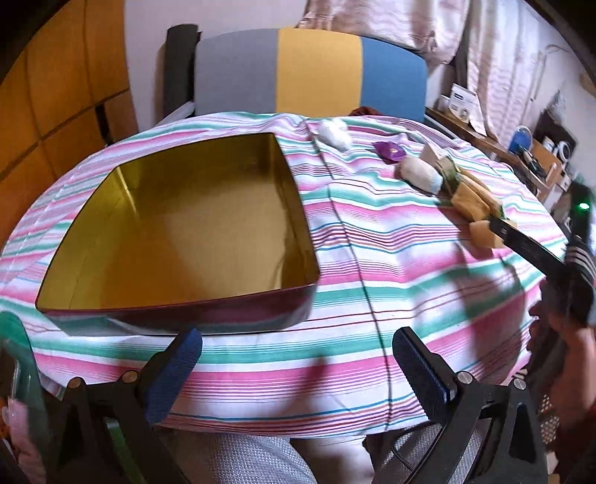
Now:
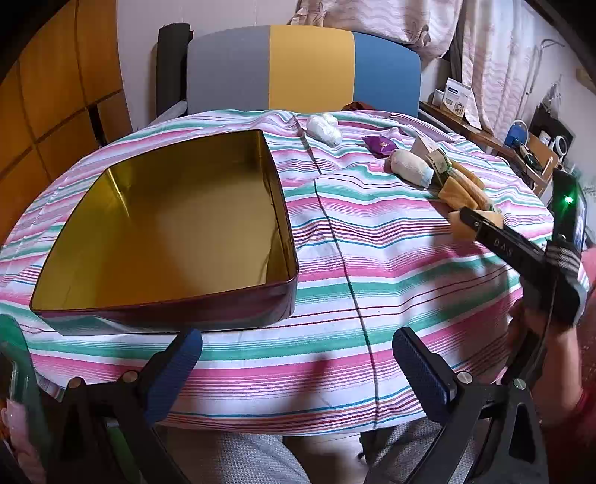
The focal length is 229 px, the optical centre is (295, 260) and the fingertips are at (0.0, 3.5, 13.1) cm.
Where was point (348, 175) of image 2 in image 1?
[360, 181]
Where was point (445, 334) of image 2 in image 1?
[456, 337]
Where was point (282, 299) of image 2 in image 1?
[302, 303]
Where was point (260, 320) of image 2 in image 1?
[278, 323]
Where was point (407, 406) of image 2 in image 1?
[418, 407]
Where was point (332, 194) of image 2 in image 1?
[346, 199]
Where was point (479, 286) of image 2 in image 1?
[487, 291]
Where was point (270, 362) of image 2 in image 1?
[285, 365]
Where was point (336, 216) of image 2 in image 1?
[350, 221]
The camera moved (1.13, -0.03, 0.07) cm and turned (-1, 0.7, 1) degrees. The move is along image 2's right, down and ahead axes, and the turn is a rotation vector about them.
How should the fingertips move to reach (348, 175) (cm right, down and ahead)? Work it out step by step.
Same point in image 1: (360, 181)
Lens distortion: small
Without the rotation = (360, 181) rotated by (1, -0.7, -1) degrees = (356, 176)
Parallax in x = 356 - 348 = 8 px, too small to triangulate
Estimated depth: about 28.0 cm
Right of the camera: about 6.9 cm
Down from the camera: about -11.1 cm
From the fingertips = (right, down, depth) - fingertips = (6.9, -11.1, 28.0) - (0.0, 3.5, 13.1) = (6.9, -14.6, 14.9) cm
Between the fingers? no
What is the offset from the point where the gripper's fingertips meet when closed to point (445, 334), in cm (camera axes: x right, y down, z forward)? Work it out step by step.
Same point in image 1: (456, 337)
Lens distortion: too large to triangulate
Estimated depth: about 16.9 cm
Right of the camera: about 13.7 cm
Down from the camera: about 6.8 cm
From the fingertips = (right, down, depth) - fingertips = (13.7, 6.8, 16.9) - (0.0, 3.5, 13.1) = (13.7, 3.3, 3.8) cm
Between the fingers? no
